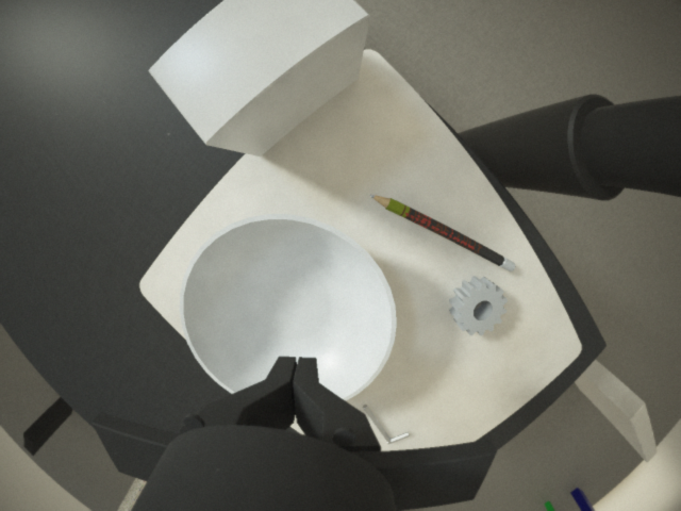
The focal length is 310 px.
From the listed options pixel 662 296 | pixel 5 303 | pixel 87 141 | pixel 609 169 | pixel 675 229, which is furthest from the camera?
pixel 662 296

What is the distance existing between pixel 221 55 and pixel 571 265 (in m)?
1.56

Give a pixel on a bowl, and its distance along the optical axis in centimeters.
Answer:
(286,303), 22.4 centimeters

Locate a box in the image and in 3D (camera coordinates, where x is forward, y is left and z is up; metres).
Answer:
[262, 67], at (0.105, 0.031, 0.074)

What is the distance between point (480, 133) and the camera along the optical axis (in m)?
0.34

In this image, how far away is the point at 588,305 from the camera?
1.23m

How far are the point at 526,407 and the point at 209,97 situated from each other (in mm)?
371

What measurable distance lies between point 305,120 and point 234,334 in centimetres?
16.3

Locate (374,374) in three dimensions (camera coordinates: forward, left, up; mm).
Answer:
(196, -22, -79)

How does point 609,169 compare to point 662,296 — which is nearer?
point 609,169

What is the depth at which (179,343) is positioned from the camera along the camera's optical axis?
23.9cm

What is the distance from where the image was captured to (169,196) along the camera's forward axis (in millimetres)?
208

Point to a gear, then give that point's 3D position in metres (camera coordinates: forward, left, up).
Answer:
(483, 311), at (0.222, -0.111, -0.043)

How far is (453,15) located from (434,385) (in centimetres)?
131.0

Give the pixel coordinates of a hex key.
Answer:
(382, 429)

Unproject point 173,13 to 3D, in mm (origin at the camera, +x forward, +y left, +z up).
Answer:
(170, 133, 194)

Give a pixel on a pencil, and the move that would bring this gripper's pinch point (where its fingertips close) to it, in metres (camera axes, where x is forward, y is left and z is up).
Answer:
[445, 231], offset (0.092, -0.089, 0.065)

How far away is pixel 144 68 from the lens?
18.1cm

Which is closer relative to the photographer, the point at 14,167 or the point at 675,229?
the point at 14,167

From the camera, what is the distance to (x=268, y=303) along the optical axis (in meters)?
0.22

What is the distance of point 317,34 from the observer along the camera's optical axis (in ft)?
0.33

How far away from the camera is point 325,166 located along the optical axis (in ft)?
0.67
